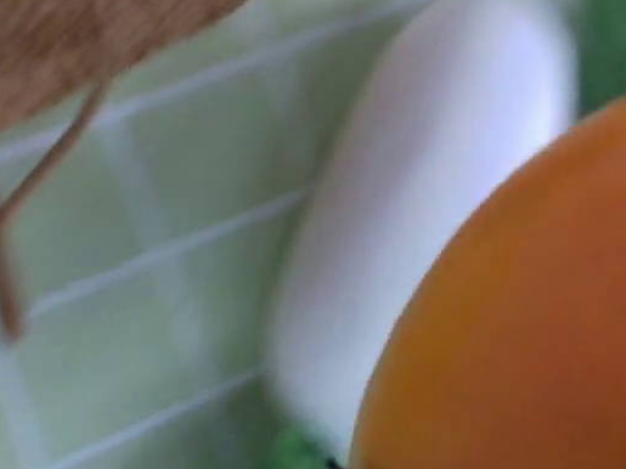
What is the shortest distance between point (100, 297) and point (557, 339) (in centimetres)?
21.8

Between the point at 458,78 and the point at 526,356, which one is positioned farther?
the point at 458,78

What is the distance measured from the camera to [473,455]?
0.094 m

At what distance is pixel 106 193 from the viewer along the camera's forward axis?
0.982 ft

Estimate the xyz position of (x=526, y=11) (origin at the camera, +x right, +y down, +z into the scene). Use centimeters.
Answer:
(6.0, -6.3, 31.9)

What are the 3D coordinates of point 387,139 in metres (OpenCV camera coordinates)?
(0.020, -0.026, 0.305)

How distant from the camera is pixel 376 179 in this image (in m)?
0.303

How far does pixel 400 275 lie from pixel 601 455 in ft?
0.677

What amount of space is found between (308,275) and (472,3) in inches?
3.53

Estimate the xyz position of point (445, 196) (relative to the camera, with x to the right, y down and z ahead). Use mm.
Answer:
(35, -10, 295)

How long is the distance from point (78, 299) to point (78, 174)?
3.4 centimetres

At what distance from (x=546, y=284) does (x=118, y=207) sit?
21.9 centimetres

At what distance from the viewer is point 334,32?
13.01 inches

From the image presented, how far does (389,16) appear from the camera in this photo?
0.339 m

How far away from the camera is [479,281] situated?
0.099 meters

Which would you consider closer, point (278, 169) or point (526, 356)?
point (526, 356)

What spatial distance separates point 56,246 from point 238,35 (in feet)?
0.267

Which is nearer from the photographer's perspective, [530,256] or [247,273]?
[530,256]

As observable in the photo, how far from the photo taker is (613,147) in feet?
0.322

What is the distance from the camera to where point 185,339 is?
0.301 metres

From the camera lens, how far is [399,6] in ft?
1.117
